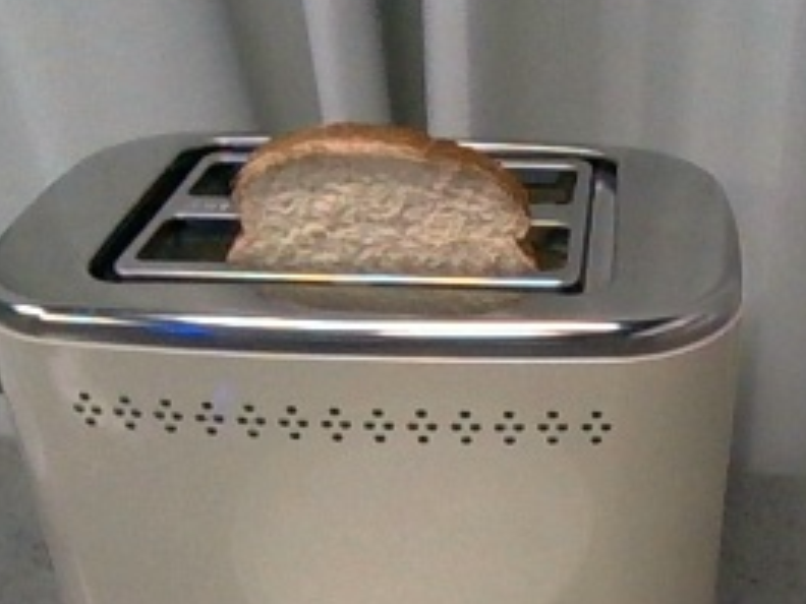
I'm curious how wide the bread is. 0.047 m
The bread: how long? 0.090 m
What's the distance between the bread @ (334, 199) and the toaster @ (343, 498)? 0.095 m
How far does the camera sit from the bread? 0.371 m
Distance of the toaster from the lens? 0.392 m
